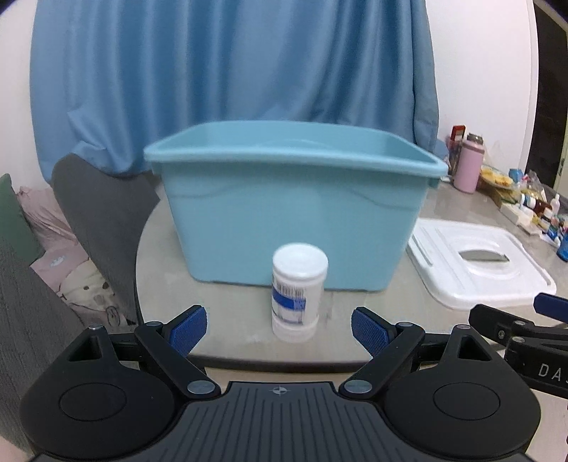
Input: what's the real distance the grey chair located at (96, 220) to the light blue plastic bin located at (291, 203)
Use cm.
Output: 63.2
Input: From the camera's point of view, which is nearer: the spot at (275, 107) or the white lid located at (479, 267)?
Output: white lid located at (479, 267)
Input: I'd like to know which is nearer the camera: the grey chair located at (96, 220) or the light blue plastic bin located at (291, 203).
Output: light blue plastic bin
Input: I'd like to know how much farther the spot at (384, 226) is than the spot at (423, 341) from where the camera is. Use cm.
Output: 17.8
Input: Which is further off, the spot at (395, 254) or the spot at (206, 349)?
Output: spot at (395, 254)
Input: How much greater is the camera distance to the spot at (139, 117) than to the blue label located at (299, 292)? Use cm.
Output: 52.8
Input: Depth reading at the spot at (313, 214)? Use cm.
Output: 26.0
